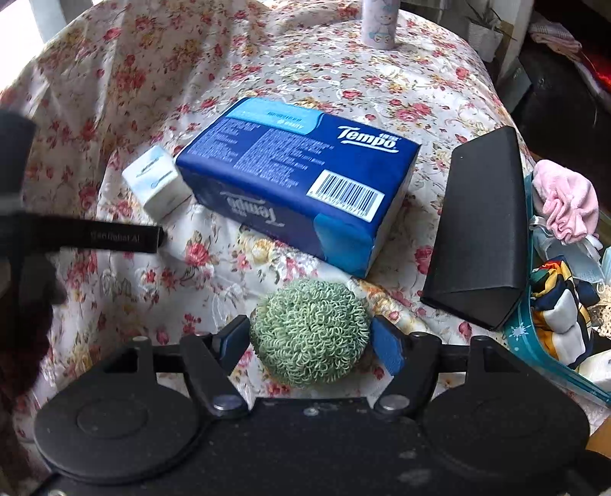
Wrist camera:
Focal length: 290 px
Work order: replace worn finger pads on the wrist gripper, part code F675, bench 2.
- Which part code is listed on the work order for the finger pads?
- Part code F675
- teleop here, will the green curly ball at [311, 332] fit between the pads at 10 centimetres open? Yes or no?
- Yes
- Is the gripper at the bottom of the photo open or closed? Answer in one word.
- Open
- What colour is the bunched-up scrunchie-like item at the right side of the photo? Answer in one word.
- Pink
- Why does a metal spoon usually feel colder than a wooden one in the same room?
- Metal conducts heat away from your hand faster than wood does.
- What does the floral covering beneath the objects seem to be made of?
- It seems to be made of woven fabric.
